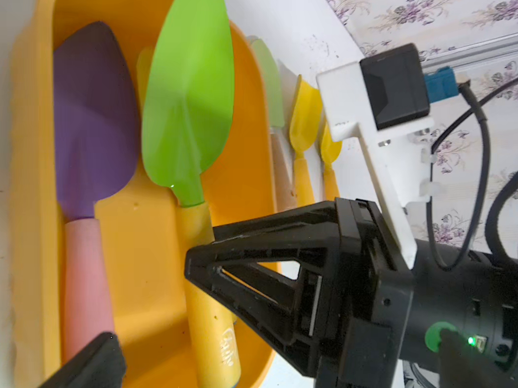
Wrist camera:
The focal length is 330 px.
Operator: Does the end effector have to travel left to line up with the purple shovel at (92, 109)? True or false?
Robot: true
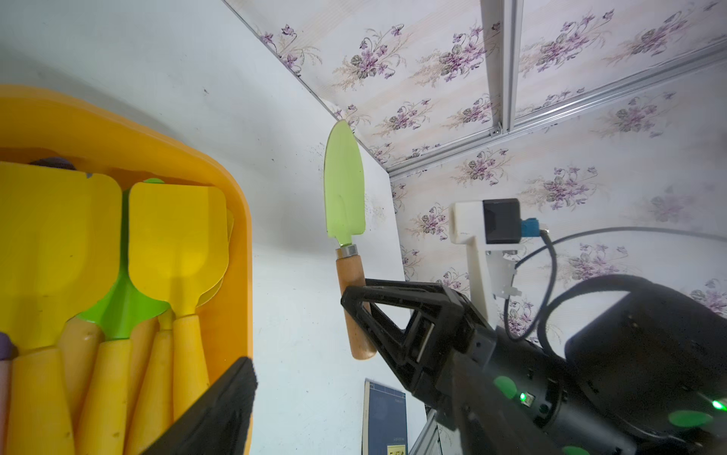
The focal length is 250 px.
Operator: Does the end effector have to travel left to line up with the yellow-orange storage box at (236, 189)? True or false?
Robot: true
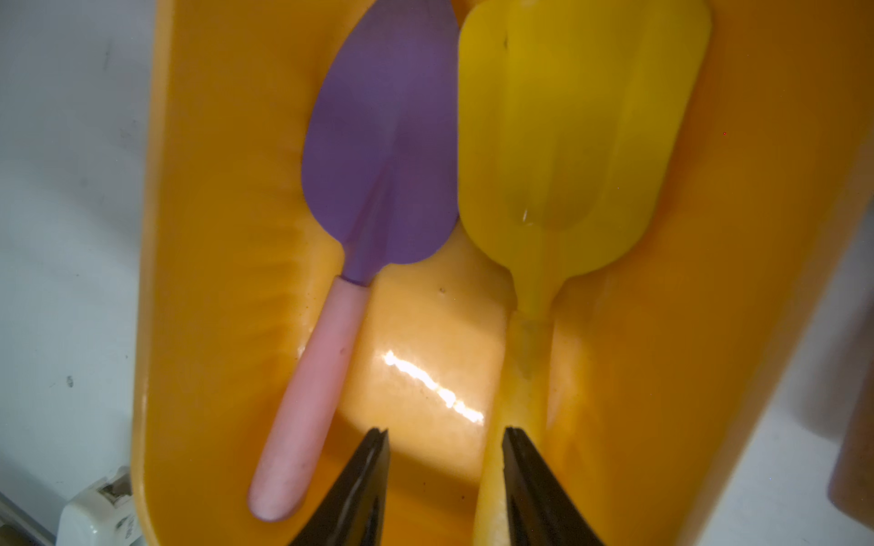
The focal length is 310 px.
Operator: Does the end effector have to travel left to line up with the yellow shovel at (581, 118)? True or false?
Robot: false
